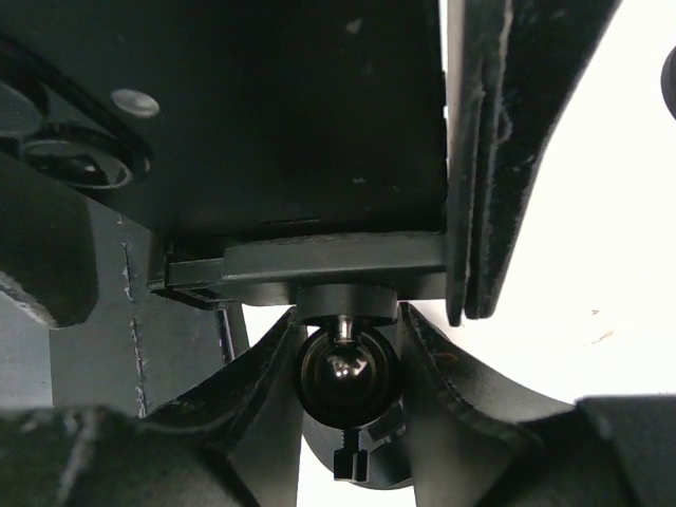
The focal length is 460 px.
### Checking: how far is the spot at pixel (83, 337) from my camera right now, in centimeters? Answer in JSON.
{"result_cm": 33.6}

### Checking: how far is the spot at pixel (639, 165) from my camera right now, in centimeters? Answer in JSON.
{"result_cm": 32.6}

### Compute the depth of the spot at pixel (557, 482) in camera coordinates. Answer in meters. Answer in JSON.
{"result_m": 0.041}

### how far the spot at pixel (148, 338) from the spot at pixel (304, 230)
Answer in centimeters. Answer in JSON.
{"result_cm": 25.7}

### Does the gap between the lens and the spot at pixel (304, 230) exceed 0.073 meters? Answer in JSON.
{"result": true}

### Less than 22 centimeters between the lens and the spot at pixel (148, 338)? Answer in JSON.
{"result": false}

